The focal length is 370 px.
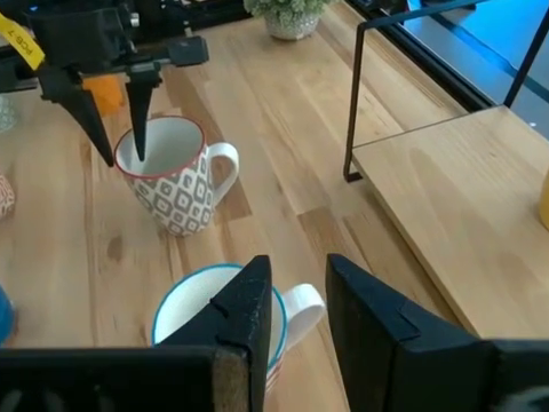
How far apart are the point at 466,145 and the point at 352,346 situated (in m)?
0.38

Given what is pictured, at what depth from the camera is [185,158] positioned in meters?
0.37

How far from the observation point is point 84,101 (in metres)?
0.30

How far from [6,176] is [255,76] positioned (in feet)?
1.24

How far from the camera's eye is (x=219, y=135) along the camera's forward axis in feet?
1.64

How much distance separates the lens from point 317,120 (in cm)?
50.6

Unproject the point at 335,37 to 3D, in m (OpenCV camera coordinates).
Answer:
(0.105, -0.290, 0.639)

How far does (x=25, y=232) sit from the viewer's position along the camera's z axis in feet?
1.36

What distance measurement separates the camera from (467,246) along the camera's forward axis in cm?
32.2

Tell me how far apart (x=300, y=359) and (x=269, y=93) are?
0.38m

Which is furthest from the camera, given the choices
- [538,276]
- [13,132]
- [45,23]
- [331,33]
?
[331,33]

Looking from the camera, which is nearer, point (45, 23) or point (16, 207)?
point (45, 23)

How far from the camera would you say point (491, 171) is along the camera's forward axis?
0.37 m

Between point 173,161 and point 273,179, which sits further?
point 273,179

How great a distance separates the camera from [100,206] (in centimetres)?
43.5

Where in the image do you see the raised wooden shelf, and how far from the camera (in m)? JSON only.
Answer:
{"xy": [463, 172], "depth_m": 0.374}

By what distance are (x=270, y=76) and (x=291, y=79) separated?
0.03m

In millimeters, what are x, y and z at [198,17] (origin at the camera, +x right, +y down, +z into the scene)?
(-142, -351, 685)
